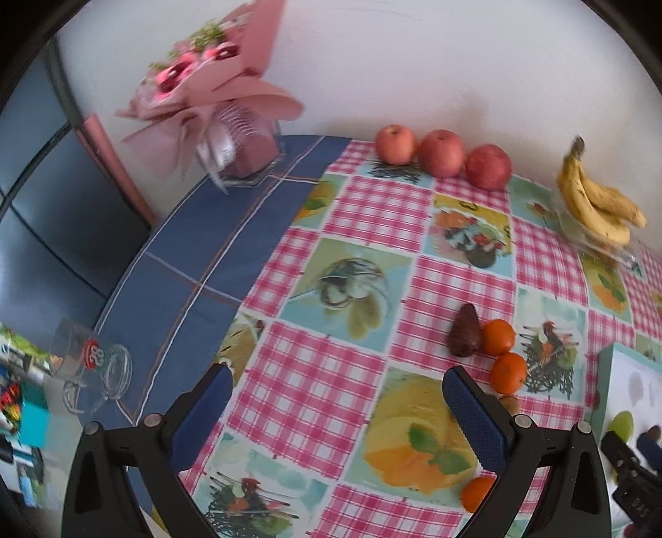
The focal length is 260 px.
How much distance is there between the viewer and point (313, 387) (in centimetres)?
22.0

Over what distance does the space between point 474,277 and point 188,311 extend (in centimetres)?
34.0

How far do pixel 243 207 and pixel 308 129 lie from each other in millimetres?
241

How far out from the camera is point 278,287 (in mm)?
280

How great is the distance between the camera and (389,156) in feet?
1.14

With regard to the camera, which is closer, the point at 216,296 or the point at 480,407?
the point at 480,407

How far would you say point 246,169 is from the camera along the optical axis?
1.216 ft

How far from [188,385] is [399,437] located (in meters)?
0.22

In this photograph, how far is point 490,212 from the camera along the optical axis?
0.957 ft

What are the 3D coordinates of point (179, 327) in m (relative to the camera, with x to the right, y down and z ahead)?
(-0.193, 0.045, 0.272)

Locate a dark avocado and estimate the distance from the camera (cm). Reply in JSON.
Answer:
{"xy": [466, 331], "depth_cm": 19.8}

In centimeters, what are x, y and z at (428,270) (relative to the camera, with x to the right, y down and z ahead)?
(10.1, -2.3, 26.2)

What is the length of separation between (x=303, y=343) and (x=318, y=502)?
154 millimetres

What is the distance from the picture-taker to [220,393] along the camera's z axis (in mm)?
90

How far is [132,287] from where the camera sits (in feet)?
1.06

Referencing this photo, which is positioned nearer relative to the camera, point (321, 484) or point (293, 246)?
point (321, 484)

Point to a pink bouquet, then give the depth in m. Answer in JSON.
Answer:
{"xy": [215, 95], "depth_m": 0.204}

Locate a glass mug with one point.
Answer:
(95, 373)

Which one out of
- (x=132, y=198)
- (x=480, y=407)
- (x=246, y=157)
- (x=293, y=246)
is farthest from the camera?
(x=132, y=198)

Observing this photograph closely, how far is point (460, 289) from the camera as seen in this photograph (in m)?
0.25
